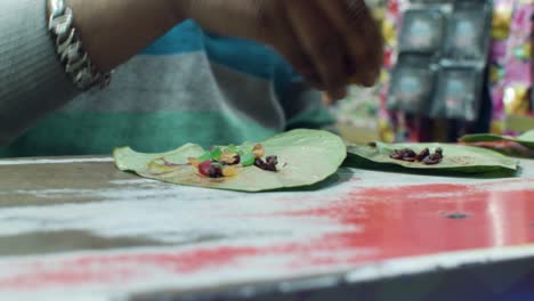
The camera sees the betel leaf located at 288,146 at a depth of 0.611 m.
